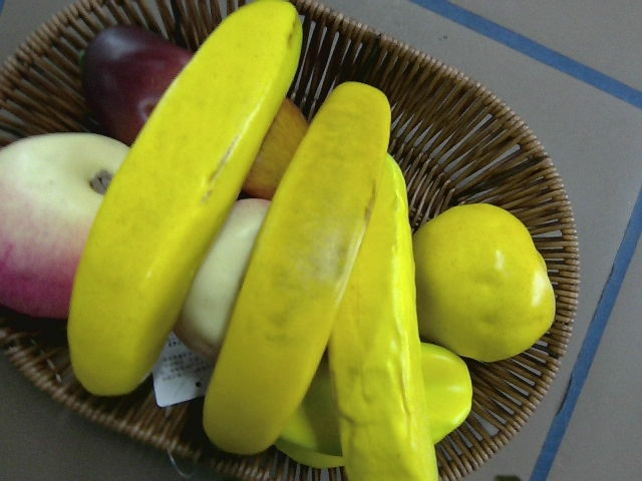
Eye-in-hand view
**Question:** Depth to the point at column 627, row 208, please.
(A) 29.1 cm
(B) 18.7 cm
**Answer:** (A) 29.1 cm

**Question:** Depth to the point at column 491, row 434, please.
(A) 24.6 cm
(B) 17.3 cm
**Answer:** (A) 24.6 cm

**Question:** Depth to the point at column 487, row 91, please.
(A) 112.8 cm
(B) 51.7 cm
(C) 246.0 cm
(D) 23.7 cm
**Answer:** (D) 23.7 cm

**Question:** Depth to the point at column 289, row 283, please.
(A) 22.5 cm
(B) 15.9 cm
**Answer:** (B) 15.9 cm

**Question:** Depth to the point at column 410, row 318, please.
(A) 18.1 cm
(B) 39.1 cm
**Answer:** (A) 18.1 cm

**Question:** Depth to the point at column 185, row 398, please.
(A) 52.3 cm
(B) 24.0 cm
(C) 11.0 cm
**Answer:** (B) 24.0 cm

